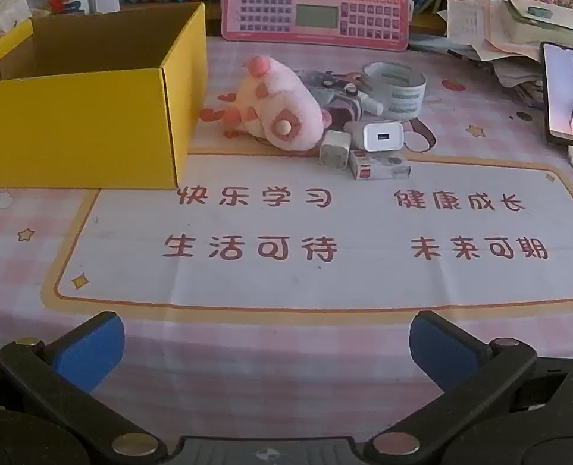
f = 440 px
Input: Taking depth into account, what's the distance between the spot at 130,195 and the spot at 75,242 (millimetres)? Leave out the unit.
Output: 72
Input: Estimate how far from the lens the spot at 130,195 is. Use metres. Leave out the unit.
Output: 0.385
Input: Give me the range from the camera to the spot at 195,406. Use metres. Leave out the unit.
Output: 0.311
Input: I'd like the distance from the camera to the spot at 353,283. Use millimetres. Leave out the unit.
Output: 325
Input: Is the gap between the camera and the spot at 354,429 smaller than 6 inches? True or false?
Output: False.
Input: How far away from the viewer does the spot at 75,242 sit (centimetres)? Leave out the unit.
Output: 33.8
